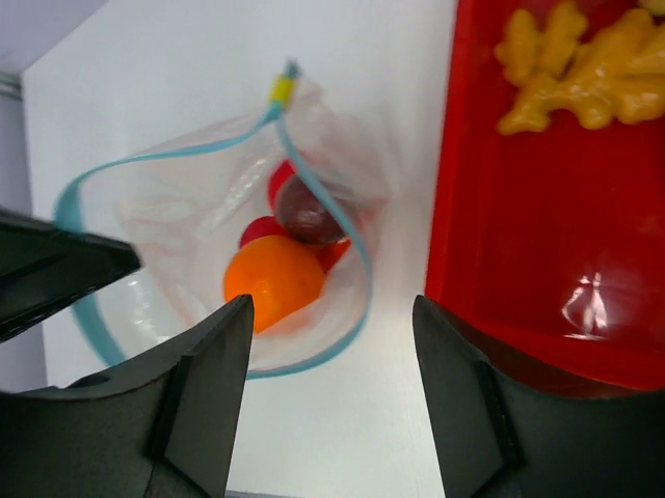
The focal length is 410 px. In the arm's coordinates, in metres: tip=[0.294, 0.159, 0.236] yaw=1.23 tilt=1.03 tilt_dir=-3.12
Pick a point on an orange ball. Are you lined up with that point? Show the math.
Orange ball: pixel (273, 269)
Going straight down, the gripper lands at: (458, 289)
Offset right in the picture ≈ -0.115 m
Offset up in the picture ≈ 0.016 m
Picture right, in the arm's axes = (cos(yaw), sin(yaw)) = (cos(1.23), sin(1.23)) = (0.334, 0.942)
Picture up, in the arm's axes = (-sin(yaw), cos(yaw)) = (-0.942, 0.334)
Move = offset right × picture right + offset up × picture up = -0.115 × (0.334, 0.942) + 0.016 × (-0.942, 0.334) = (-0.053, -0.103) m
Goal = tip + move = (0.294, 0.159) + (-0.053, -0.103) = (0.241, 0.056) m
Length of the move = √((-0.053)² + (-0.103)²) = 0.116 m
Lined up (within 0.02 m)? 0.116 ≥ 0.02, so no
